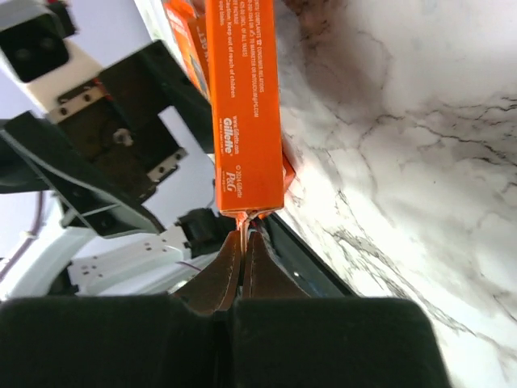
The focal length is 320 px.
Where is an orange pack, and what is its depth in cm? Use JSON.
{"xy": [245, 99], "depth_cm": 11.3}
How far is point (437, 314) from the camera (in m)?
0.194
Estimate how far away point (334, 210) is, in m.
0.267
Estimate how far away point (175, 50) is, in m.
0.554
